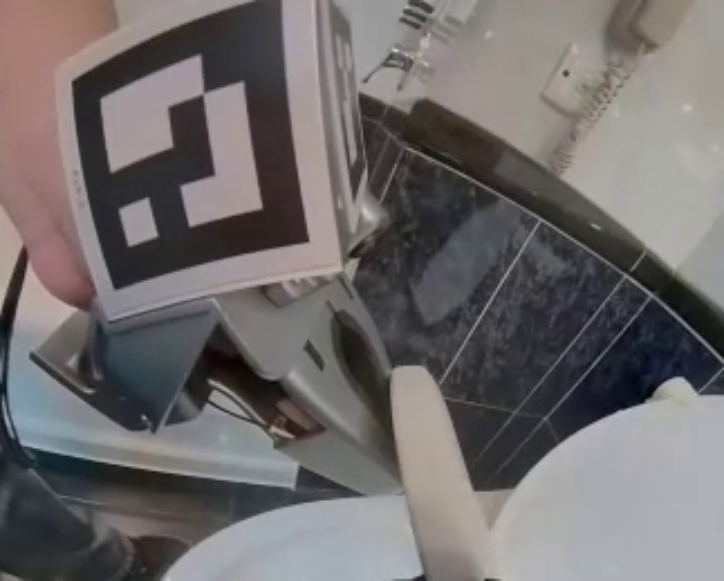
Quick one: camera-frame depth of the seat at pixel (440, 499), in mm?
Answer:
97 millimetres
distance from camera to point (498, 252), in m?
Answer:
0.528 metres
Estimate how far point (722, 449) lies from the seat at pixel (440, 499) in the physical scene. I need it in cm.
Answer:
39.1 centimetres
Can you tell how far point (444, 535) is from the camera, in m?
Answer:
0.089 metres
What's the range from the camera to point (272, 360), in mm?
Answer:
95 millimetres
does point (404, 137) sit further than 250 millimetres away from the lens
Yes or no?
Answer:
Yes
